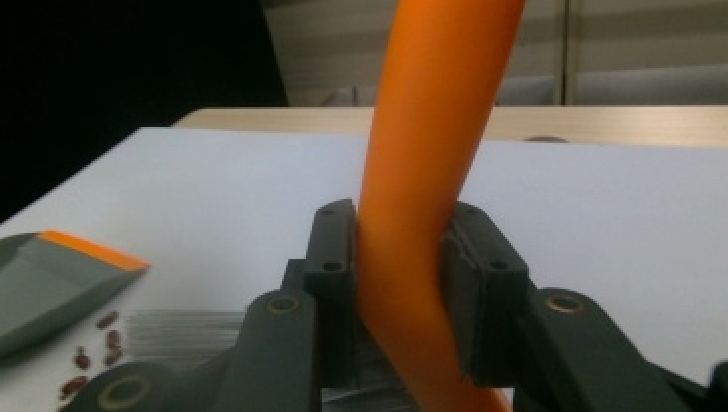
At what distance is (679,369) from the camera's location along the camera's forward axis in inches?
7.87

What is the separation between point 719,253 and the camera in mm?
244

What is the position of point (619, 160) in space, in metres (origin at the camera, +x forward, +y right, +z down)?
(0.328, 0.193, -0.035)

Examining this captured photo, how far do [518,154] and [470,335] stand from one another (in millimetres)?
313

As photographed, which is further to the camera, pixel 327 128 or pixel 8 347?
pixel 327 128

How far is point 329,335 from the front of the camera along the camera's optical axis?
0.076 meters

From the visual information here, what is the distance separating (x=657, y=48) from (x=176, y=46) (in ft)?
4.335

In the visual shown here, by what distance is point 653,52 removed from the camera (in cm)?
122.5

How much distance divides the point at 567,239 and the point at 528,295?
231mm

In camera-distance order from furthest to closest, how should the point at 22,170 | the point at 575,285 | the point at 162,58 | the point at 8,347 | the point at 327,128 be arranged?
the point at 162,58
the point at 22,170
the point at 327,128
the point at 8,347
the point at 575,285

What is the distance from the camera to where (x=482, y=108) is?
0.077 m

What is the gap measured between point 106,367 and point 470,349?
0.290 m

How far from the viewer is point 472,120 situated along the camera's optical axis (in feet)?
0.253

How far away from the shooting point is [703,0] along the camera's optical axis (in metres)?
1.108

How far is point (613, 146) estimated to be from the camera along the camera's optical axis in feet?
1.126

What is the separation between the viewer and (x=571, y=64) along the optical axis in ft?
4.372

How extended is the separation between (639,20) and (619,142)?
42.29 inches

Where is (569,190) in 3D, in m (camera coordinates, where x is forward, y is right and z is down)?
(0.315, 0.149, -0.011)

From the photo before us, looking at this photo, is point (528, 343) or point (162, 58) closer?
point (528, 343)

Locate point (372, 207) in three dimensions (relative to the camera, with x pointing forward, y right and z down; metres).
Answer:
(0.085, 0.002, 0.000)

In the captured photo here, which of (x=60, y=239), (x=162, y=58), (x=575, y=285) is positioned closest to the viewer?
(x=575, y=285)

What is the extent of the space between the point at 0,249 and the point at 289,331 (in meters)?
0.488

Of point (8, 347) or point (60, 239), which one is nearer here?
point (8, 347)
